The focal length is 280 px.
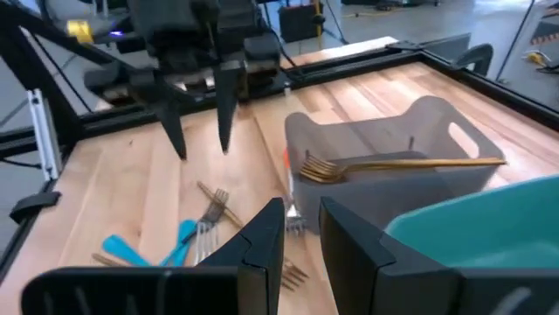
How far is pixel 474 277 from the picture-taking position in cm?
3.7

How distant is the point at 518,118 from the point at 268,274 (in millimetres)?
523

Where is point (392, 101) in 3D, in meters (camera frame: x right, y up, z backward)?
(0.207, 0.104, -0.508)

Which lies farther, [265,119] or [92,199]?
[265,119]

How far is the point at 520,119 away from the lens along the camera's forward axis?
42.2 centimetres

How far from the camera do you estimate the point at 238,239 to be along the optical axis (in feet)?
0.23

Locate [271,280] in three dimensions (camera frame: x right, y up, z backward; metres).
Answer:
(-0.001, -0.028, -0.065)

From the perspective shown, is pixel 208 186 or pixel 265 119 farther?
pixel 265 119

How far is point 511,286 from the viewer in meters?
0.04

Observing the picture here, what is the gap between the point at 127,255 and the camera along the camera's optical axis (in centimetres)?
31.5

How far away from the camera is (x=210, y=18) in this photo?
0.24 meters

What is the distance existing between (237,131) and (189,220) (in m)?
0.20

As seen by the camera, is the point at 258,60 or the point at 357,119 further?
the point at 357,119

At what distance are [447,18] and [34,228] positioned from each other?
4028mm

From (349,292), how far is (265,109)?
1.576 ft

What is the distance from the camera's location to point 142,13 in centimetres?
21.9

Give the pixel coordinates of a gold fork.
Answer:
(394, 164)

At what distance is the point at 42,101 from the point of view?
18.22 inches
